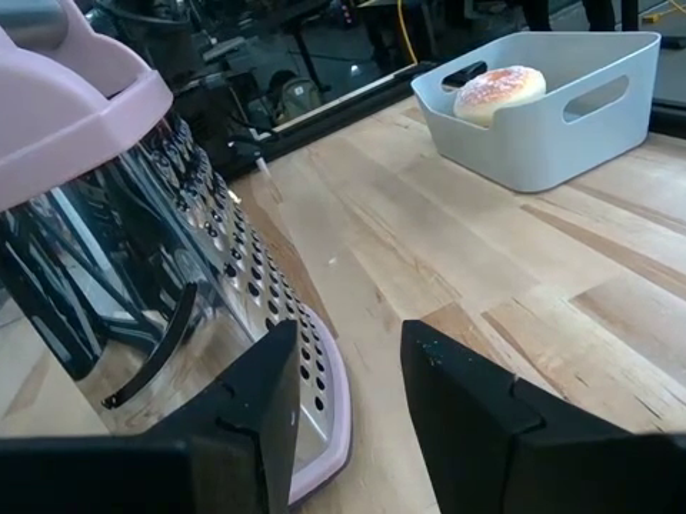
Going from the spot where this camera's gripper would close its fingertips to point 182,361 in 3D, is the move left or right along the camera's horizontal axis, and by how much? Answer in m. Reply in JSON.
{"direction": "left", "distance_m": 0.070}

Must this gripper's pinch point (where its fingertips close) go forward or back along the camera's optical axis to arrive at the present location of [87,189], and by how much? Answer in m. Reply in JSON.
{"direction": "forward", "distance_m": 0.048}

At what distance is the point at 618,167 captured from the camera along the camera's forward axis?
1.289 ft

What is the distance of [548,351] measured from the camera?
26.5 centimetres

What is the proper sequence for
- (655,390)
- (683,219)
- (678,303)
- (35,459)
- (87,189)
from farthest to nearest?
(683,219), (678,303), (655,390), (87,189), (35,459)

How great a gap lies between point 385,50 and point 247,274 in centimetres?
358.9

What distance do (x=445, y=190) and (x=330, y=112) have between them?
1.286ft

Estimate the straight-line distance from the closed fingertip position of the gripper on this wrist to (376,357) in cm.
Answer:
19.9

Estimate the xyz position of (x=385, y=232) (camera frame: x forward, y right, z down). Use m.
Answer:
(0.428, 0.038, -0.023)

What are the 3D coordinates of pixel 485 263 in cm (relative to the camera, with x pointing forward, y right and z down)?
(34.7, 10.3, 0.5)

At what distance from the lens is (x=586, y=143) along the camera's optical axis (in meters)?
0.387

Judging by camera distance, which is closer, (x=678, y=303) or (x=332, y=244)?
(x=678, y=303)

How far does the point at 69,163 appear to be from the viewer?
14.9 centimetres

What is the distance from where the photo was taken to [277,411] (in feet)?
0.235

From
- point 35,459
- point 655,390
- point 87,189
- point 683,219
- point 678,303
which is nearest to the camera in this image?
point 35,459

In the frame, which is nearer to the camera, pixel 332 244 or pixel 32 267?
pixel 32 267

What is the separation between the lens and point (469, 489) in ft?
0.240

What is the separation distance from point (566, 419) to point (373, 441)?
8.05 inches

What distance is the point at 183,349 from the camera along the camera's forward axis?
186mm

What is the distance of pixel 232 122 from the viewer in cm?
68.8

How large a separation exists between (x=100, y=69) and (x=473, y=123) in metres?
0.337

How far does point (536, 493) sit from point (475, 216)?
366mm

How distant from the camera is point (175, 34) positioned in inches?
17.99

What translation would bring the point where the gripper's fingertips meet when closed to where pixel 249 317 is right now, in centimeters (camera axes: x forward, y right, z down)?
(9.1, -4.4, 0.8)

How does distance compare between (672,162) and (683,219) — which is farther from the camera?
(672,162)

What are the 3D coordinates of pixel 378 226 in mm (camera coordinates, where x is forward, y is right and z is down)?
(443, 32, -29)

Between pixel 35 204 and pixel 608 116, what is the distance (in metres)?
0.400
